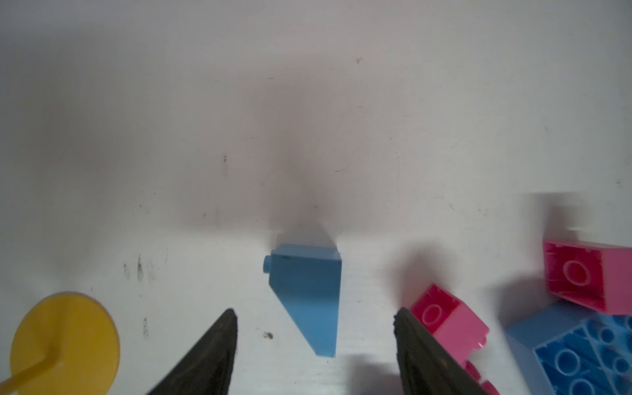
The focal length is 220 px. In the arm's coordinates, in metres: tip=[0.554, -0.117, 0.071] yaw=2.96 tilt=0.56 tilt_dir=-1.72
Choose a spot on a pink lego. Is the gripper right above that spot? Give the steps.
Pink lego: at (459, 331)
Spot straight below the gripper: (314, 298)
Error right in the picture ≈ 0.075 m
Error up in the picture ≈ -0.015 m
Picture right, in the arm's axes = (cos(yaw), sin(yaw)) = (cos(2.96), sin(2.96)) = (-0.984, 0.181)
Picture up, in the arm's axes = (-sin(yaw), cos(yaw)) = (-0.181, -0.984)
Move = error right × picture right + error up × picture up = 0.075 × (-0.984, 0.181) + (-0.015) × (-0.181, -0.984) = (-0.071, 0.028) m
Target = tip + move = (0.554, -0.117) + (-0.071, 0.028) = (0.483, -0.089) m
Distance to move = √((-0.071)² + 0.028²) = 0.076 m
Lined up (within 0.02 m)? 0.076 ≥ 0.02, so no
